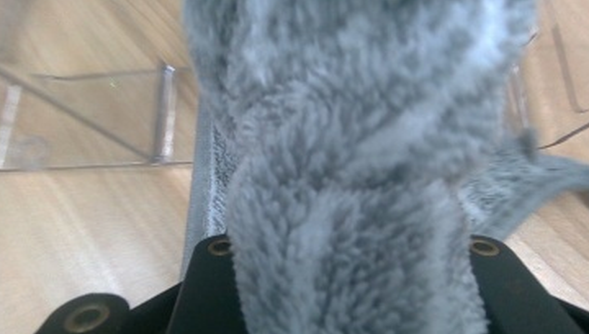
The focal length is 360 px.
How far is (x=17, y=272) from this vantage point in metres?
0.149

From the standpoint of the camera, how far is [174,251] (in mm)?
144

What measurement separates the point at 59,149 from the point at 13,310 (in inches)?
2.70

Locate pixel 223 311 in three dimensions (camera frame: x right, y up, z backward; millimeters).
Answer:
(-13, -26, -63)

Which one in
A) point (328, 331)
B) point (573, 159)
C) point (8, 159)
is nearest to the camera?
point (328, 331)

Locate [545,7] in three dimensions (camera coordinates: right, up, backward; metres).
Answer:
(0.113, 0.072, -0.157)

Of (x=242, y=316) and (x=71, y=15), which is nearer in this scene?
(x=242, y=316)

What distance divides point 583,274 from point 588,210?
0.024 m

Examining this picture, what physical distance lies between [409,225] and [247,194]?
0.092 ft

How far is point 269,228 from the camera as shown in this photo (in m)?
0.060

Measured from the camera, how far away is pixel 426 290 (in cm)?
5.7

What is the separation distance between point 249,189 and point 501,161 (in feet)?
0.371

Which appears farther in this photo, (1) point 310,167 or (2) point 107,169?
(2) point 107,169

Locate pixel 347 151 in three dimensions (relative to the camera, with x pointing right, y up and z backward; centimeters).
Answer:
(0.9, 0.3, -5.9)

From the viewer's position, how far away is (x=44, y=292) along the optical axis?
0.145 meters

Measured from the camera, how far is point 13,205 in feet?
0.514

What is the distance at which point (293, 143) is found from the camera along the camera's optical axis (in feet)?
0.201

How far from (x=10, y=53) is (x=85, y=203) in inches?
3.67

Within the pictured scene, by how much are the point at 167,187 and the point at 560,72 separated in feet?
0.571

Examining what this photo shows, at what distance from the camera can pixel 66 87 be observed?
0.170m

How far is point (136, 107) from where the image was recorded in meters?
0.163

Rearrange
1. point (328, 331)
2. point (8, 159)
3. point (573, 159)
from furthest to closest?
1. point (8, 159)
2. point (573, 159)
3. point (328, 331)

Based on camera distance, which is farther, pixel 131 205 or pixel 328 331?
pixel 131 205
